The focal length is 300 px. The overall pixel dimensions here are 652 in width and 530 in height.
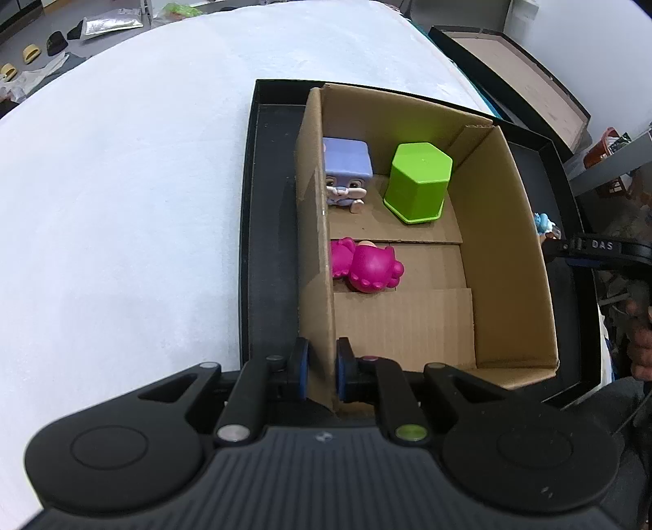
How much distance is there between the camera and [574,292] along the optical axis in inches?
11.93

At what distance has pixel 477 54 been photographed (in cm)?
46.5

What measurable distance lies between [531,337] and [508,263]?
5.9 cm

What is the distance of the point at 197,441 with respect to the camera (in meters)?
0.05

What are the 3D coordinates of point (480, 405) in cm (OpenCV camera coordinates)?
(3.9, 3.4, 6.4)

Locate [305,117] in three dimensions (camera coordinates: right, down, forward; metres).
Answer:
(-0.012, -0.104, 0.187)

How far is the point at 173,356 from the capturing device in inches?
8.11

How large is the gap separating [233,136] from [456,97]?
306 millimetres

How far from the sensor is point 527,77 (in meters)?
0.51

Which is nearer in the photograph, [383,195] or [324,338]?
[324,338]

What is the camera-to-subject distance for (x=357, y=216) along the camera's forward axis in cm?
25.3

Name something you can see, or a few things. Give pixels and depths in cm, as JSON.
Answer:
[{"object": "magenta figurine", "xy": [364, 267], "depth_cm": 21.2}, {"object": "purple cube figurine", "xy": [346, 171], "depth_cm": 21.4}, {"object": "cardboard box", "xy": [509, 244], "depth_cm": 19.9}, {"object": "green hexagonal block", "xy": [417, 181], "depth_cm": 21.3}]

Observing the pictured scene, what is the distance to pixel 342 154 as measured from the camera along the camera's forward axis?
0.715ft

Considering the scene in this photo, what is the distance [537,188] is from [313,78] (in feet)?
1.07

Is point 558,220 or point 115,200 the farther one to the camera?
point 558,220

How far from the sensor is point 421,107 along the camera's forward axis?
0.20m

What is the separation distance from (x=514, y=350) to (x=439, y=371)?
0.15 metres

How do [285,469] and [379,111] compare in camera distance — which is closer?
[285,469]
